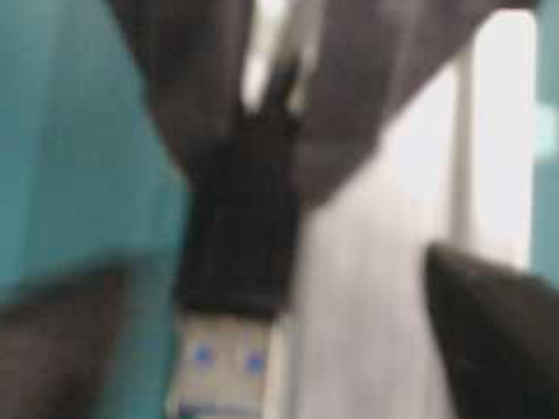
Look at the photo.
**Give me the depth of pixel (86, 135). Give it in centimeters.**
25.3 centimeters.

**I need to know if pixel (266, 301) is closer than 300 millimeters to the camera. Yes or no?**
Yes.

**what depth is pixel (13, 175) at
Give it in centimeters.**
25.0 centimeters.

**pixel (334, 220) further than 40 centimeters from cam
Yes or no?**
No.

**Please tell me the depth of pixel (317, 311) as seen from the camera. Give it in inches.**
8.8 inches.

